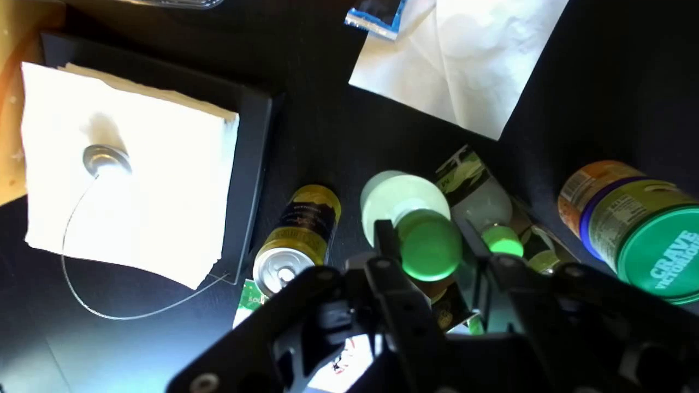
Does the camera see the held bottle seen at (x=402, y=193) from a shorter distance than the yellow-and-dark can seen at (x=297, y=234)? Yes.
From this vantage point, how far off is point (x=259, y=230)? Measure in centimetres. I'd estimate 47.2 centimetres.
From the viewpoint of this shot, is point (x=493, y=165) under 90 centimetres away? Yes.
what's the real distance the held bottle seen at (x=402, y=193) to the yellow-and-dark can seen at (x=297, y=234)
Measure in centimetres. approx 14.5 centimetres
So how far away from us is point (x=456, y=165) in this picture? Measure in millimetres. About 392 millimetres.
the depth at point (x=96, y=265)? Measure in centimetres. It's about 51.9 centimetres away.
